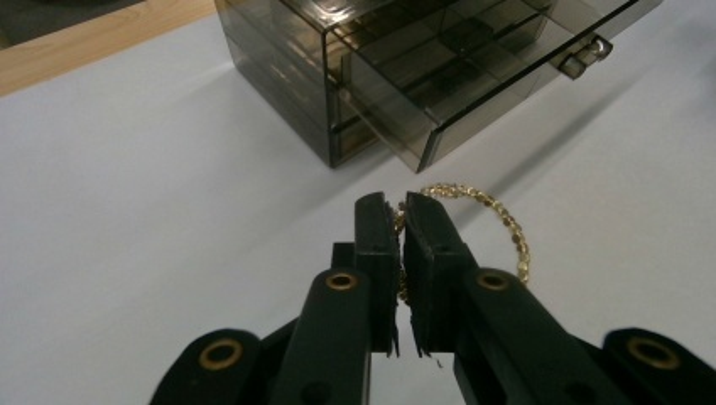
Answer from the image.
[INFO] the surface at x=542, y=267 depth value: 0.220 m
[INFO] line length the surface at x=9, y=129 to the surface at x=326, y=230: 0.241 m
[INFO] nearest to cam (the surface at x=326, y=230|the surface at x=264, y=125): the surface at x=326, y=230
[INFO] viewer distance to the surface at x=463, y=71: 0.279 m
